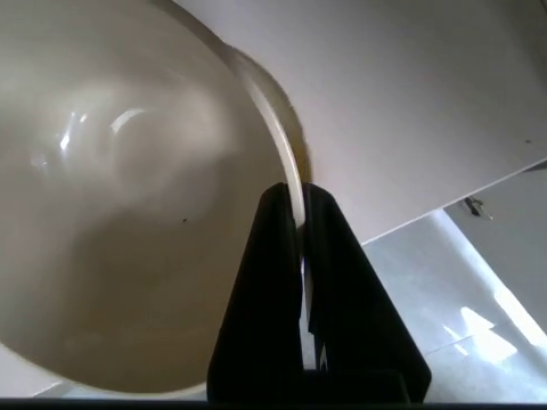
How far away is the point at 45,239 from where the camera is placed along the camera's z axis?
171 millimetres

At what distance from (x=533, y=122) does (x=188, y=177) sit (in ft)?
0.526

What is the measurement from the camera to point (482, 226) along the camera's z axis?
374mm

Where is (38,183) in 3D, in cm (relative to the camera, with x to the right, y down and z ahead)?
(-10.9, -1.0, 17.0)

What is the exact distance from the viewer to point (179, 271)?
174mm

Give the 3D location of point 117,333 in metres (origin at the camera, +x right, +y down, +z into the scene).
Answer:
(-0.068, 0.056, 0.162)

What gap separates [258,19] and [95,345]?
0.532ft

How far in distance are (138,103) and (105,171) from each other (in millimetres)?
38

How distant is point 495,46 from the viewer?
0.166 m

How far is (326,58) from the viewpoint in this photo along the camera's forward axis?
17.3 centimetres

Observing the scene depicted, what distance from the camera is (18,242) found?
0.166 m

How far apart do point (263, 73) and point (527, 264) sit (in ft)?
1.002

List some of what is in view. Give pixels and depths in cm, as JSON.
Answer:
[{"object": "beige bowl", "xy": [75, 171], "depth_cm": 17.5}]

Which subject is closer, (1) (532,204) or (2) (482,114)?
(2) (482,114)

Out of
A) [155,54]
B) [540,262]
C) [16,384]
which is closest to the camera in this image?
[155,54]

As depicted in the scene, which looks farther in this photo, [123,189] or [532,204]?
[532,204]

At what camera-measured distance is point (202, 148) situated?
0.552ft

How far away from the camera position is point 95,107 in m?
0.166
